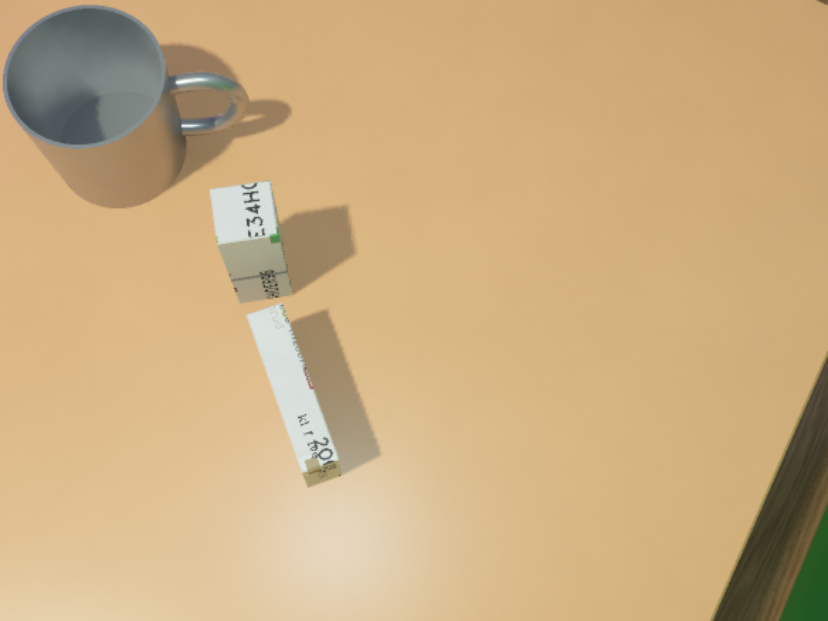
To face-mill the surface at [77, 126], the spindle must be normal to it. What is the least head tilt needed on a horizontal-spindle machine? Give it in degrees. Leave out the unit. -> 90
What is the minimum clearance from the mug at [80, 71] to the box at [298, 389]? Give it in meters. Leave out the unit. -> 0.109
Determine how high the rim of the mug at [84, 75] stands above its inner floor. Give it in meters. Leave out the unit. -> 0.076
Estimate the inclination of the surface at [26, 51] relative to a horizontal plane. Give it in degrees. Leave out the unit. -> 88
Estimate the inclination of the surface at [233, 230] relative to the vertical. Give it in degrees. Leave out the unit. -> 90
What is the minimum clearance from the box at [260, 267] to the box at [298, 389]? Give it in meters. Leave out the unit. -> 0.022
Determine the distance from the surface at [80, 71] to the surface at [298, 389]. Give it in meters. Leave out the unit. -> 0.240
